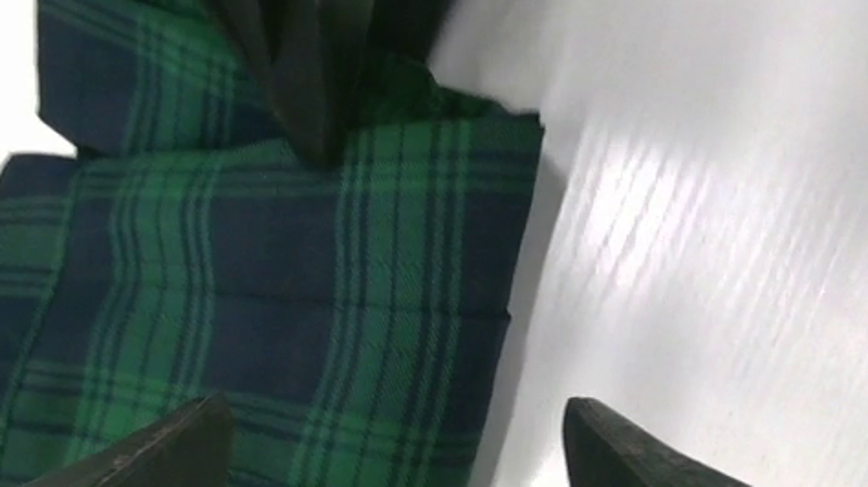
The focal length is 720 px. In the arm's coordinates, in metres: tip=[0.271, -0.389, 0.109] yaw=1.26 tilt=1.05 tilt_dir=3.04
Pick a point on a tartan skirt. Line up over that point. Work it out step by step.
Tartan skirt: pixel (226, 341)
Going straight down, the gripper lands at: (475, 413)
Offset right in the image: about -0.077 m
Offset up in the image: about 0.024 m
Image right, in the arm's axes = (cos(yaw), sin(yaw)) = (cos(1.26), sin(1.26)) = (0.306, 0.952)
Image up, in the arm's axes = (-sin(yaw), cos(yaw)) = (-0.952, 0.306)
Move = offset right * image right + offset up * image up = -0.077 * (0.306, 0.952) + 0.024 * (-0.952, 0.306) = (-0.046, -0.066) m
Target = tip + move = (0.271, -0.389) + (-0.046, -0.066) = (0.225, -0.455) m
Distance to move = sqrt((-0.046)^2 + (-0.066)^2) = 0.080 m
Lined up to begin with (within 0.02 m)? 0.080 >= 0.02, so no
